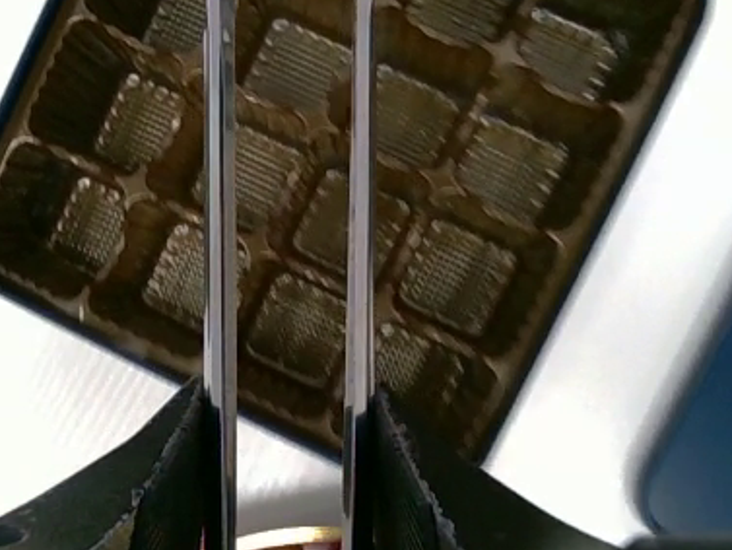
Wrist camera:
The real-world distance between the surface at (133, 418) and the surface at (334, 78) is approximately 14.7 cm.
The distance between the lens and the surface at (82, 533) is 7.2 cm.
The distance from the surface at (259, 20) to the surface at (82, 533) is 23.1 cm.
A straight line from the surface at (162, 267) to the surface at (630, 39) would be 18.3 cm long.
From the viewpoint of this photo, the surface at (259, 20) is 27.2 cm away.
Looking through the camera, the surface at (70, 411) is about 28.2 cm away.
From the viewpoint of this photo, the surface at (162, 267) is 27.6 cm away.
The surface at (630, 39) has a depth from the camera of 27.3 cm.
